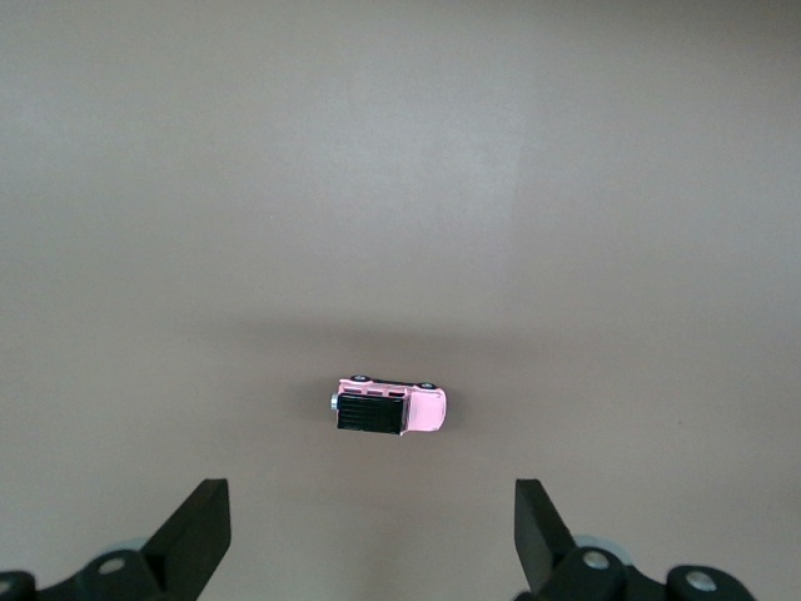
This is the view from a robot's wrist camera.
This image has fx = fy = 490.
Report fingertip-to-pink jeep toy range. Answer in centimetres.
Answer: 37.7 cm
